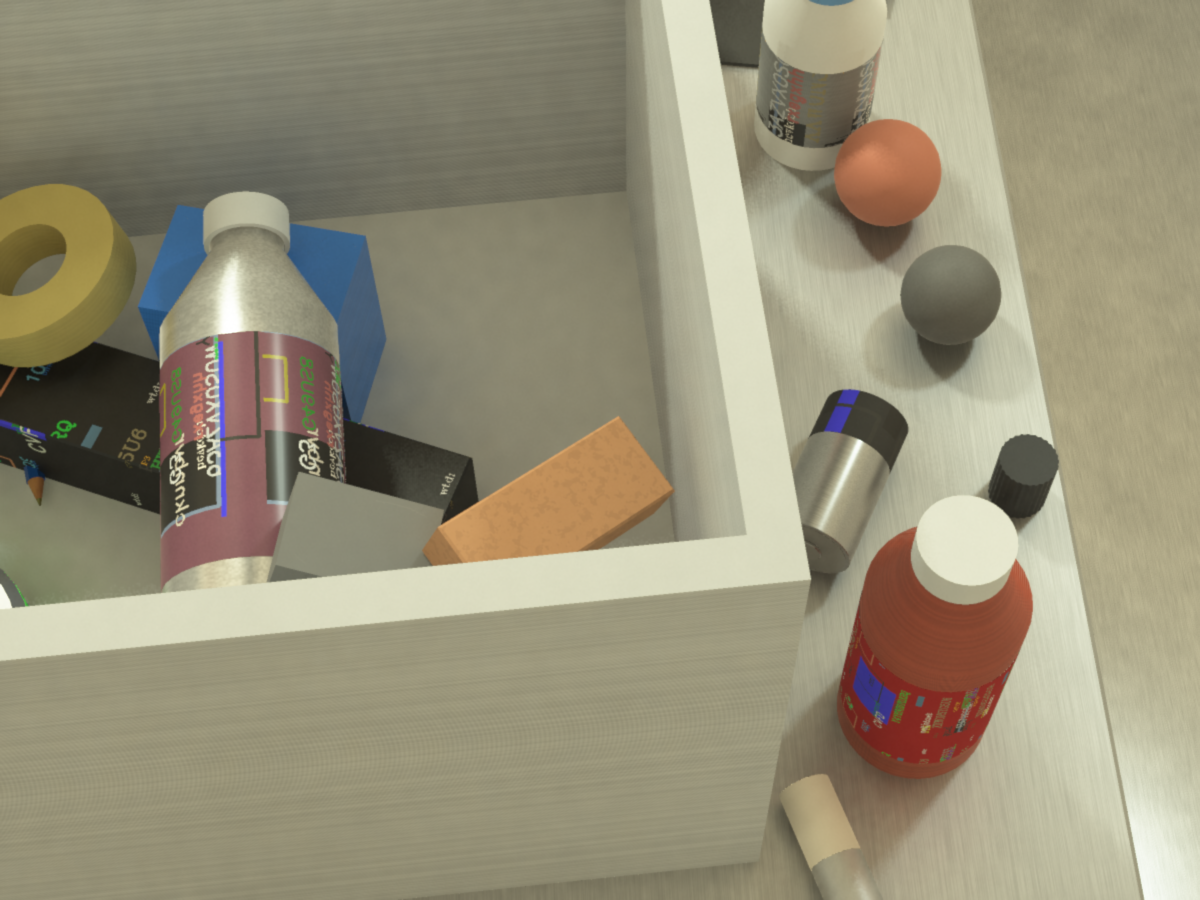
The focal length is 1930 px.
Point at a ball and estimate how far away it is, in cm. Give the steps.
Pixel: (950, 294)
Edge pixels: (900, 295), (1001, 295)
Size in pixels = 1001 − 900 = 101 px
Physical size ≈ 3.8 cm
Distance = focal length × physical size / size in pixels = 1930 × 3.8 / 101 = 72.6 cm
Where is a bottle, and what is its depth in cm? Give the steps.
Pixel: (934, 639)
Edge pixels: (858, 604), (1012, 667)
Size in pixels = √((1012 − 858)² + (667 − 604)²) = 166 px
Physical size ≈ 5.1 cm
Distance = focal length × physical size / size in pixels = 1930 × 5.1 / 166 = 59.3 cm
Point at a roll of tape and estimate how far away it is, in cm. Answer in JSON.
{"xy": [78, 283], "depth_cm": 69.2}
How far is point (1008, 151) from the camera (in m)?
1.890
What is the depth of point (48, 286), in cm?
69.5
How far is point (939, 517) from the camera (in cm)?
57.5
